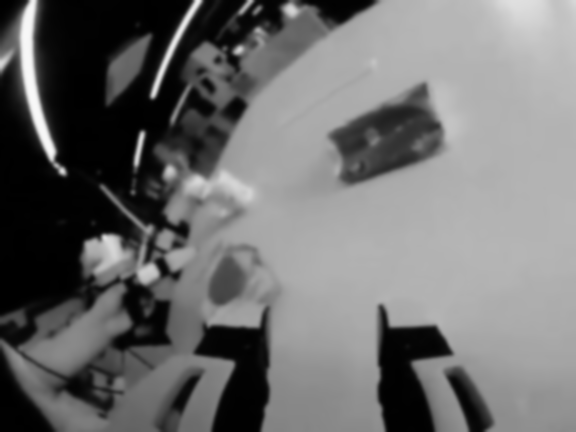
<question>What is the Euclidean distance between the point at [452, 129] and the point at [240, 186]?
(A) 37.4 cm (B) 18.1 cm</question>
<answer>A</answer>
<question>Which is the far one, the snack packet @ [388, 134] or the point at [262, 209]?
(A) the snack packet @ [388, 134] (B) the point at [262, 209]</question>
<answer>B</answer>
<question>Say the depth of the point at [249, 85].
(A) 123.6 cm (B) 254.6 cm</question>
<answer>B</answer>
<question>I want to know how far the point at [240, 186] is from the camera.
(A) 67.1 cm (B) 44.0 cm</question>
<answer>B</answer>
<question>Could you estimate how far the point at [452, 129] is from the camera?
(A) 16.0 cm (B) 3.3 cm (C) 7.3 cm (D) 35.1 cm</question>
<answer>A</answer>
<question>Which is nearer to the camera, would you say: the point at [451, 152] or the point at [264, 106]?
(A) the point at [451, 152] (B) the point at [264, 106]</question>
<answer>A</answer>
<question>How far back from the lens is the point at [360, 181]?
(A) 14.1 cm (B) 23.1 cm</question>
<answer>B</answer>
